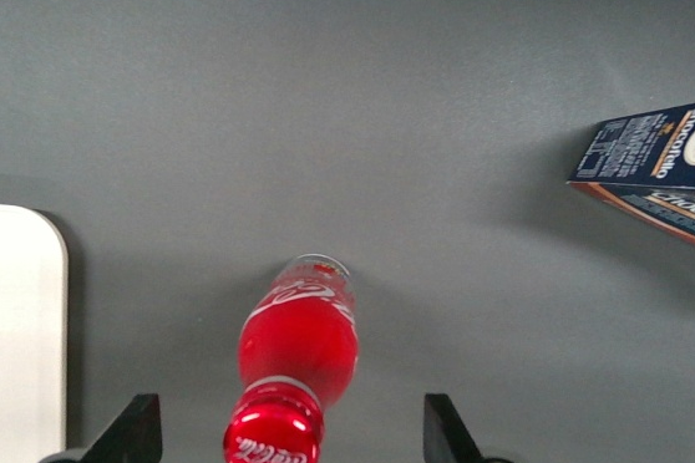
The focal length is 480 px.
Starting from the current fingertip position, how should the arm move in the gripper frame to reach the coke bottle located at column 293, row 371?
right: 2 millimeters, up: 9 millimeters, forward: 6 millimeters
